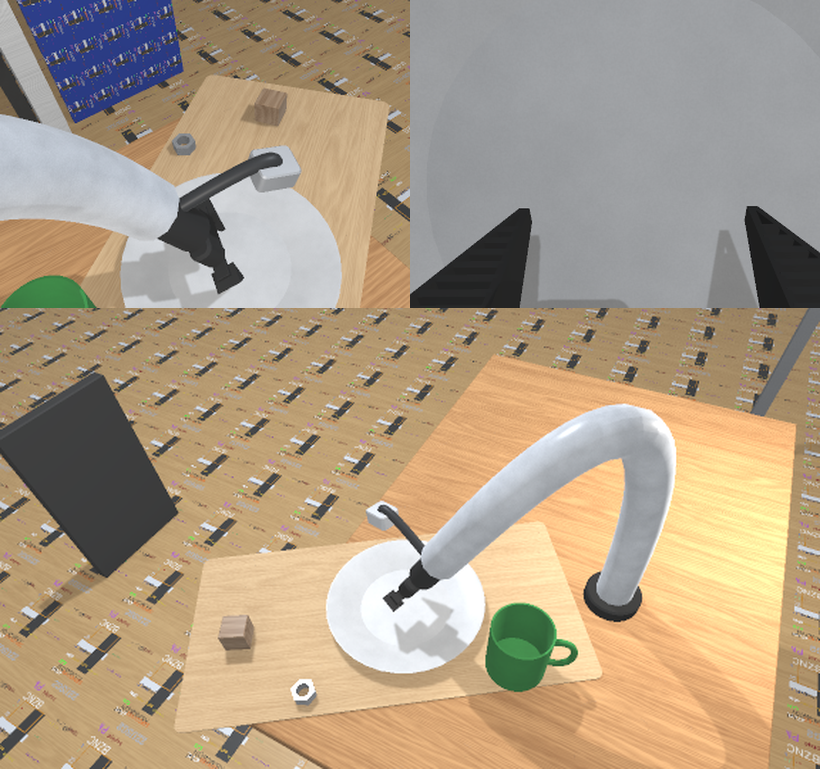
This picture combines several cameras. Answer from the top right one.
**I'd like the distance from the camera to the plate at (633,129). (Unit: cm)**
16.2 cm.

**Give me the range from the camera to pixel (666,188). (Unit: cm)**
16.4 cm.

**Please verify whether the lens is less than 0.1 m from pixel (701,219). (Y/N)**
N.

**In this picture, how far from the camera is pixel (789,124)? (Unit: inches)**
6.2 in.

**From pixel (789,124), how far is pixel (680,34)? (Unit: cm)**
4.6 cm.

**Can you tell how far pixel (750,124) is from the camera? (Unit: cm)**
15.8 cm.

